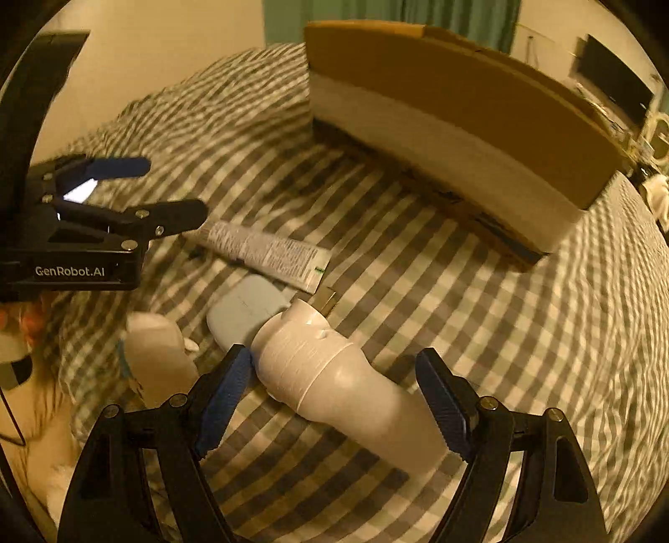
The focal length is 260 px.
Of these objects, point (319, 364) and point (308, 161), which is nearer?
point (319, 364)

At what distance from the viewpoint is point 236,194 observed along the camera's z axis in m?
0.181

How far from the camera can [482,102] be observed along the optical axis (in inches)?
3.44

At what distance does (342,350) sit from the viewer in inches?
3.82

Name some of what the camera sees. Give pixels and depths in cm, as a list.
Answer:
- flat pale-blue case [247, 309]: 13.8 cm
- tube [268, 251]: 15.9 cm
- white bottle [159, 355]: 10.8 cm
- white hair dryer [335, 376]: 9.1 cm

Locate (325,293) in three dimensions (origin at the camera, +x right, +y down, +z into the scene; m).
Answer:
(-0.005, 0.007, 0.148)

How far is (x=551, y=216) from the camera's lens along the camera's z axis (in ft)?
0.323

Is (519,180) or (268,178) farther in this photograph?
(268,178)

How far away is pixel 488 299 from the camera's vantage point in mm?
131

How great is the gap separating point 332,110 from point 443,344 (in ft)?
0.577

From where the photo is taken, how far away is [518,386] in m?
0.102

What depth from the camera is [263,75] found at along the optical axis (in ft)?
1.109

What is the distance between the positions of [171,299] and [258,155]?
0.422 ft

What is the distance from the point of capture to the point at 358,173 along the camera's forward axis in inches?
7.51

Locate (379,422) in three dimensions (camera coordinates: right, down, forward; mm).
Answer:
(17, 54, 87)

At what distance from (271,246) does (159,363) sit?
3.85 inches

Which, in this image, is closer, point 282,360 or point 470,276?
point 282,360

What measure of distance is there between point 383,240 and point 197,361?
0.139 m
